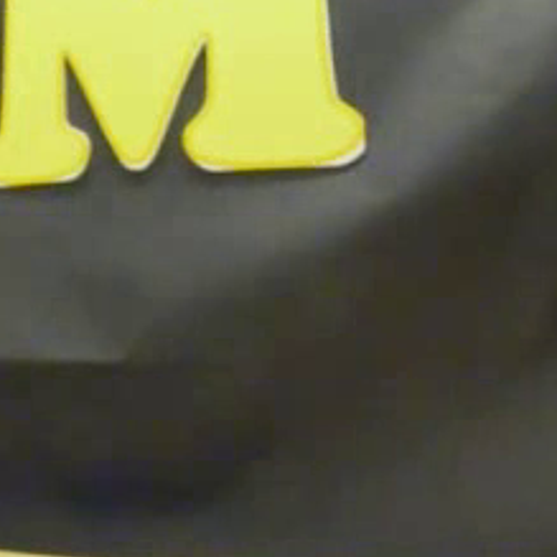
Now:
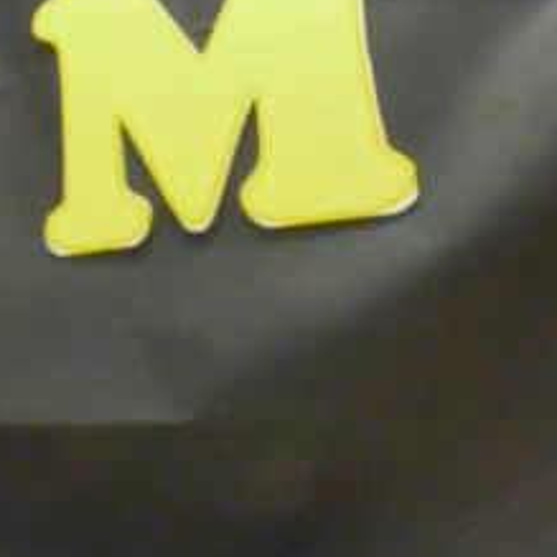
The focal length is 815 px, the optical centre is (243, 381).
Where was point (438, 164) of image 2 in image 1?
[387, 120]
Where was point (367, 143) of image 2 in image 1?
[317, 94]
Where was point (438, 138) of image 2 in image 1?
[390, 95]
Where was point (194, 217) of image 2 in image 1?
[134, 156]
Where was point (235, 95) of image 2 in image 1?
[185, 36]
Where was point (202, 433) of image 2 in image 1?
[123, 377]
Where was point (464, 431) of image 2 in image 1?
[388, 388]
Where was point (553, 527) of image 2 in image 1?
[471, 488]
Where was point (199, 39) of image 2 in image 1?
out of view
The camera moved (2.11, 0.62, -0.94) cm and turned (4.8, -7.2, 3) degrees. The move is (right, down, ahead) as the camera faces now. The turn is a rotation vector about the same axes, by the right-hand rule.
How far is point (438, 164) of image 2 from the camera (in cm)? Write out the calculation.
Match in image 1: (387, 120)
Lens distortion: too large to triangulate
Depth by eye ≈ 60.2 cm
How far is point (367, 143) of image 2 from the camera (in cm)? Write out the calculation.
Match in image 1: (317, 94)
Lens distortion: too large to triangulate
Depth by eye ≈ 62.0 cm
